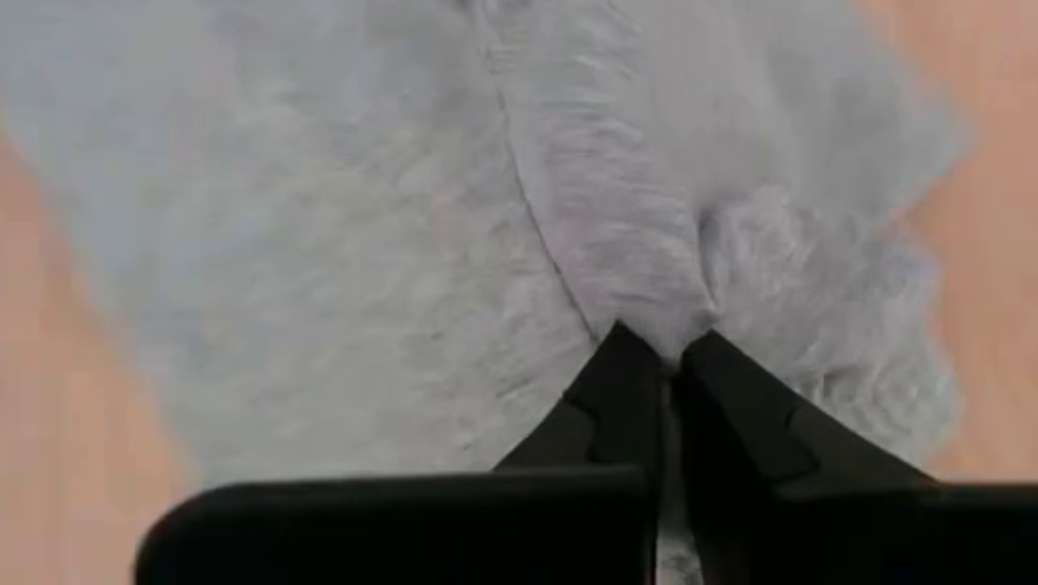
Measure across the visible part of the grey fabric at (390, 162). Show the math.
True size ≈ 22.3 cm
Opposite edges: (38, 174), (957, 145)
Apparent size = √((957 − 38)² + (174 − 145)²) = 919 px
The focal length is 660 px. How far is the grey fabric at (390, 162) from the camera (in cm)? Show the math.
Distance = focal length × true size / apparent size = 660 × 22.3 / 919 = 16.0 cm
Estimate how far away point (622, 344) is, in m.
0.093
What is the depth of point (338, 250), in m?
0.152
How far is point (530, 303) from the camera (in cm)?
15.0
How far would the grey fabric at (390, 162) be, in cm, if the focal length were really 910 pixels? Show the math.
Distance = focal length × true size / apparent size = 910 × 22.3 / 919 = 22.1 cm
